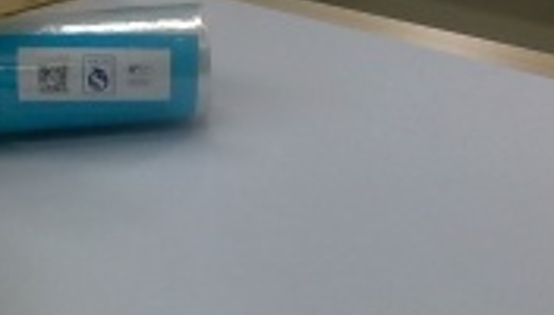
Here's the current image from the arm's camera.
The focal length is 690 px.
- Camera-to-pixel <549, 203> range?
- 12.1 inches
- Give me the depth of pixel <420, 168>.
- 13.1 inches
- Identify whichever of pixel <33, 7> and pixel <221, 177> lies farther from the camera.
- pixel <33, 7>
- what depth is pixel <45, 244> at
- 10.8 inches
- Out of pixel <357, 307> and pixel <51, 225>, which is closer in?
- pixel <357, 307>
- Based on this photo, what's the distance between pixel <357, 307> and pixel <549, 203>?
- 4.5 inches
